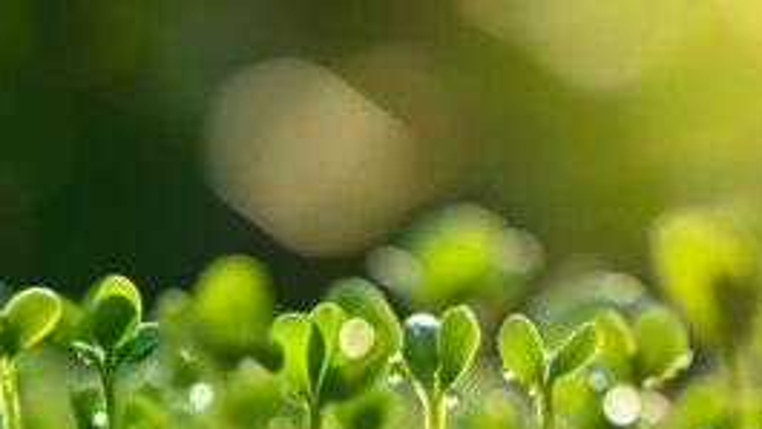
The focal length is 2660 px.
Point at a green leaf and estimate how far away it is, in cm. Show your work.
Position in the image: (711, 277)
Opposite edges: (674, 214), (743, 344)
Size in the image = √((743 - 674)² + (344 - 214)²) = 147 px
True size ≈ 2.1 cm
Distance from the camera = focal length × true size / size in the image = 2660 × 2.1 / 147 = 38.0 cm
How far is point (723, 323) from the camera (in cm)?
38.6
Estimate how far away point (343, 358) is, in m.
0.34
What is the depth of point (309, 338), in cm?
33.2
